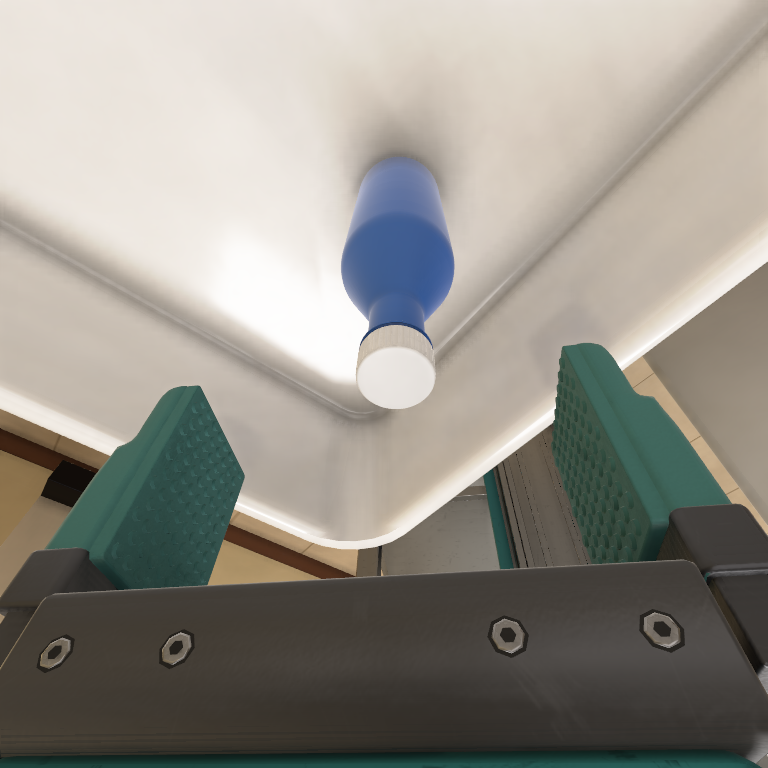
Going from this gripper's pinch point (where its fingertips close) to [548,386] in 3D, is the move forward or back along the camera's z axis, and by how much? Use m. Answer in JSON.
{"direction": "forward", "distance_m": 0.177}

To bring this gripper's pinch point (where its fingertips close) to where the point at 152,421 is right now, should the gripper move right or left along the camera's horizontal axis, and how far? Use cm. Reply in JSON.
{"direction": "left", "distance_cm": 5.7}

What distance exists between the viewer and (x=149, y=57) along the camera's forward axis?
1.074 ft

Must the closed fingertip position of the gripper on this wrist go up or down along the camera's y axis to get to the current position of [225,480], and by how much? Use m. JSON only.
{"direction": "down", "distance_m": 0.018}

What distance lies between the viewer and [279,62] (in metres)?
0.33

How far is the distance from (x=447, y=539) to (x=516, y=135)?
2.794ft

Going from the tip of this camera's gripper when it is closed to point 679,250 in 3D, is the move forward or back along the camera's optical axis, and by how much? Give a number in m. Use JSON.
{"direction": "forward", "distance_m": 0.140}

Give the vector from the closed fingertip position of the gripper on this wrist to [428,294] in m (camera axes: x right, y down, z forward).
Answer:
(0.022, -0.054, 0.096)

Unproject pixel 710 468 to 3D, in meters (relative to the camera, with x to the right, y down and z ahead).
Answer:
(1.265, 0.327, 1.781)

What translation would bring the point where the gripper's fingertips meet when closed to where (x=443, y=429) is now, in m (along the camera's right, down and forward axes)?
(0.051, 0.029, 0.263)

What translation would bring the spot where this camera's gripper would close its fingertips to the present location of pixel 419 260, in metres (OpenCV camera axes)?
(0.018, -0.072, 0.099)

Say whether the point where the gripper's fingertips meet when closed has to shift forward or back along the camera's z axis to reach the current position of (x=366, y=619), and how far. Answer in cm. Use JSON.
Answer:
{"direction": "back", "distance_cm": 7.1}

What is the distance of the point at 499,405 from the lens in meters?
0.34

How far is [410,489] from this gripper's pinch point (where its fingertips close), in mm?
271

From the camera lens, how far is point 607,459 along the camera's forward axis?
8.8cm

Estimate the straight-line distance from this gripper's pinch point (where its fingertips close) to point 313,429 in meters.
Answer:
0.35

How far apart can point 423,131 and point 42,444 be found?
2055mm

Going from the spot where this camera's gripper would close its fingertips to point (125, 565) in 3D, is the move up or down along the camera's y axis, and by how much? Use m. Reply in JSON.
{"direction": "down", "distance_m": 0.025}

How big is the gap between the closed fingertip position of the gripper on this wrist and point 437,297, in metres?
0.12

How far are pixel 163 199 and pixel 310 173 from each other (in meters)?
0.13
